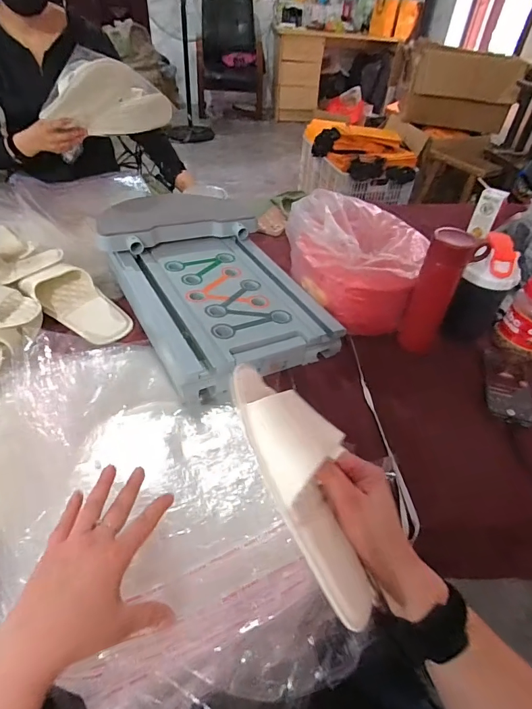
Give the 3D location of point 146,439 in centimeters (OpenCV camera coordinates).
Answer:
(-15.8, 11.3, 53.8)

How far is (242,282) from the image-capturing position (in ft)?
2.603

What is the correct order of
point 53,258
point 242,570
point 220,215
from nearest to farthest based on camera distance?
point 242,570 → point 53,258 → point 220,215

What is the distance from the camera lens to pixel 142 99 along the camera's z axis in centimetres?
102.5

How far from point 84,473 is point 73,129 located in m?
0.990

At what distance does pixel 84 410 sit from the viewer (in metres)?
0.553

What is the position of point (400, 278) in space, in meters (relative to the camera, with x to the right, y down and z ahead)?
(0.236, -0.133, 0.709)

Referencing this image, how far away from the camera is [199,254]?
0.863 m

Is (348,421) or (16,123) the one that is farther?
(16,123)

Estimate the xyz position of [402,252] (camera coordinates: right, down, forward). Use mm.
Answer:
(268, -200, 793)

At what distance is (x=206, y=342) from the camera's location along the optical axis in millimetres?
640

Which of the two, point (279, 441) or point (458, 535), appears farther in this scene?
point (458, 535)

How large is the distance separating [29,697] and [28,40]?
1457 millimetres

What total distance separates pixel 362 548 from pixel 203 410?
30.2 cm

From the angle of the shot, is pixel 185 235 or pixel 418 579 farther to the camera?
pixel 185 235

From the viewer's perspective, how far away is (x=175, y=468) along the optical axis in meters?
0.499

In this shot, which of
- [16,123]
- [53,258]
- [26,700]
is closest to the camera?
[26,700]

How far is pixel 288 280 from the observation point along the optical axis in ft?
2.690

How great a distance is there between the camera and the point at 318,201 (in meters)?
0.793

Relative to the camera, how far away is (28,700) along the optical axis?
0.271 m

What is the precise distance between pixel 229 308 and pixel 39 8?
1043 mm

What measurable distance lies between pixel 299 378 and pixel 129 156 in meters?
1.272

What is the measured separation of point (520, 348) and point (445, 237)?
29.2 cm
